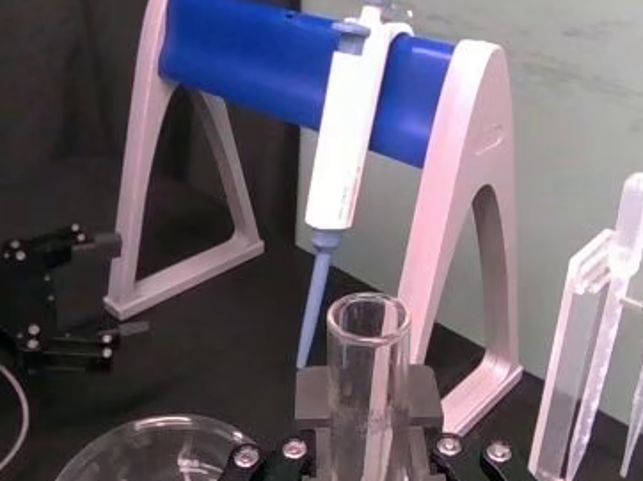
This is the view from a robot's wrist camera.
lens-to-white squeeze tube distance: White squeeze tube not found
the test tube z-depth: 14.1 centimeters
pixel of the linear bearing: Linear bearing not visible
